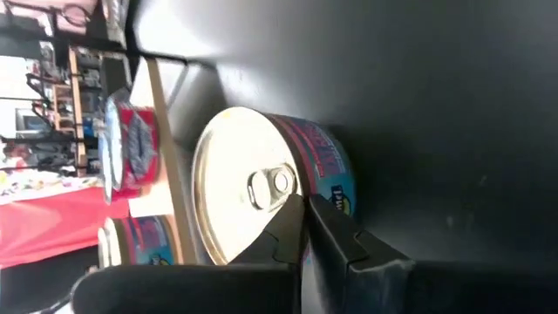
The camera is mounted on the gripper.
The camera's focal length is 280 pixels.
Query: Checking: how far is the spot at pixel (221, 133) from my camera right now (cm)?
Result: 14 centimetres
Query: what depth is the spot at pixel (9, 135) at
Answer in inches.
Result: 122 inches
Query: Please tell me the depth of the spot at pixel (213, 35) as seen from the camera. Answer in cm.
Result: 25 centimetres
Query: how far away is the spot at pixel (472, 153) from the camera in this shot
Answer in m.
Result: 0.10 metres
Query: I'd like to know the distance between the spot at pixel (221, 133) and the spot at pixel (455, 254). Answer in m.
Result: 0.12 metres
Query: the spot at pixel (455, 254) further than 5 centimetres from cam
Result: Yes
